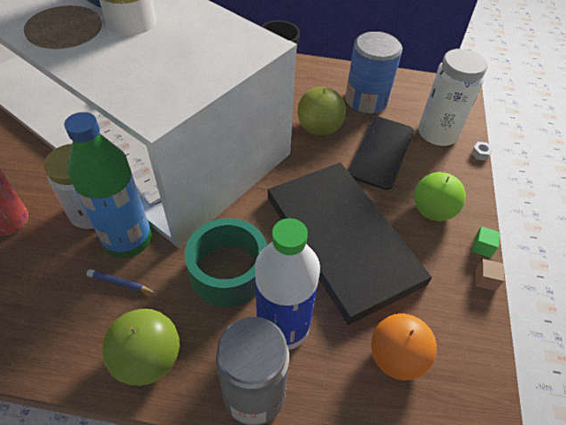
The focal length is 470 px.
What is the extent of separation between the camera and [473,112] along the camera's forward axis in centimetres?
79.8

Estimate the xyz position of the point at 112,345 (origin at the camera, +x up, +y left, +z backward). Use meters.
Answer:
(-0.130, 0.166, -0.466)

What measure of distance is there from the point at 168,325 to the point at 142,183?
0.773ft

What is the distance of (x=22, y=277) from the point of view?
0.581 metres

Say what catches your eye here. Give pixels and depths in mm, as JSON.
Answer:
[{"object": "bottle", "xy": [106, 188], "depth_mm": 499}, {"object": "jar", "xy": [253, 369], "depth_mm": 390}, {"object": "nut", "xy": [482, 150], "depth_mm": 740}, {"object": "pen", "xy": [118, 281], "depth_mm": 572}]

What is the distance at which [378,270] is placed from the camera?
22.73 inches

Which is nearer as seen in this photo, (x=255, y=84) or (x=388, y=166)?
(x=255, y=84)

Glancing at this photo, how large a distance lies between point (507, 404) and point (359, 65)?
0.500m

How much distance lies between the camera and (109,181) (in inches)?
19.52

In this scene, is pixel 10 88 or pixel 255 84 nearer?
pixel 255 84

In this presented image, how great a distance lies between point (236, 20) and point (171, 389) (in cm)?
44.6

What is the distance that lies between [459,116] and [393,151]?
106 millimetres

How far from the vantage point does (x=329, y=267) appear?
57.8 centimetres

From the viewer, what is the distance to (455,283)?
593mm

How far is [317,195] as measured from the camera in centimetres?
64.7

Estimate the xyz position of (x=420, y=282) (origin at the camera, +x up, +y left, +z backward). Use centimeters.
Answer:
(-8.5, -16.7, -56.9)

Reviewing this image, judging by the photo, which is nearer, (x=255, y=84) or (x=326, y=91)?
(x=255, y=84)

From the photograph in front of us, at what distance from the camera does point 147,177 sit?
0.658m
